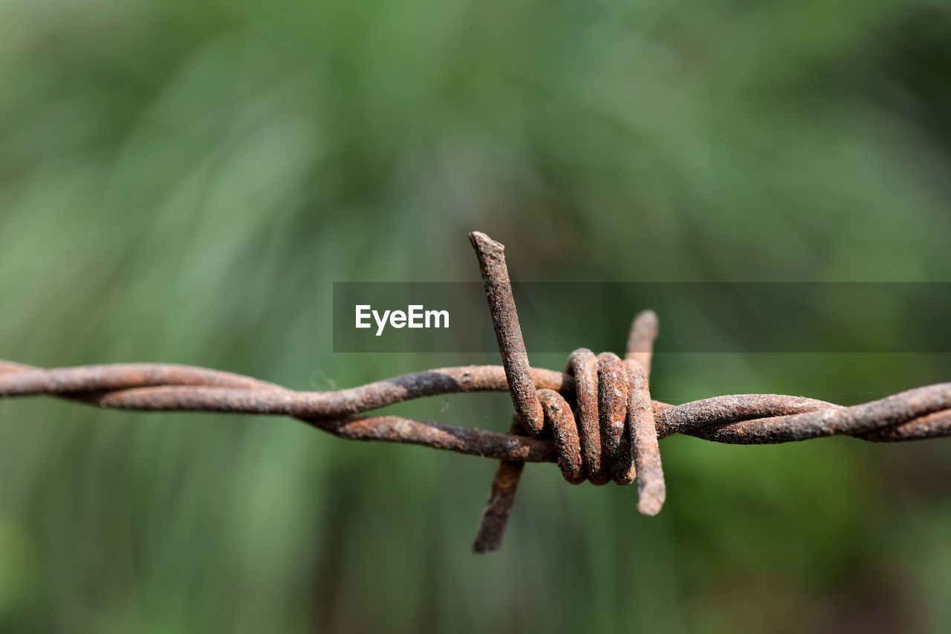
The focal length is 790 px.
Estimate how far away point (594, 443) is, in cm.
7.2
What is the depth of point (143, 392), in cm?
8.7
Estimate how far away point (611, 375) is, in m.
0.072
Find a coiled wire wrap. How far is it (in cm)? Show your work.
Position in the image: (597, 400)
Endpoints: (478, 232), (646, 514)
Size in the image = sqrt((646 - 478)**2 + (514 - 232)**2) = 328 px
Actual size ~ 3.0 cm
Depth = focal length * actual size / size in the image = 790 * 3.0 / 328 = 7.2 cm
